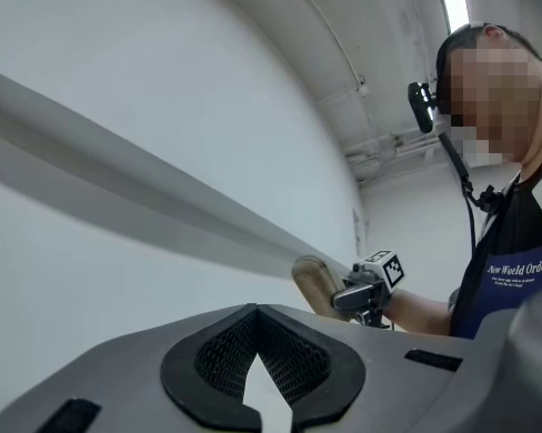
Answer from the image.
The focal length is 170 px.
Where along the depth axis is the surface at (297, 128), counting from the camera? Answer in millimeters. 1023 millimeters
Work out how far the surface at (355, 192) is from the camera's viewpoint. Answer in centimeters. 251.3 centimeters
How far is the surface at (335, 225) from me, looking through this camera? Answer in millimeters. 1277 millimeters
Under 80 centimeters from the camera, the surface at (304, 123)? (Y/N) N
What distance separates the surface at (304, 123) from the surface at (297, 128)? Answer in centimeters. 21.7 centimeters
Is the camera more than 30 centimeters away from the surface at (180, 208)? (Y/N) Y
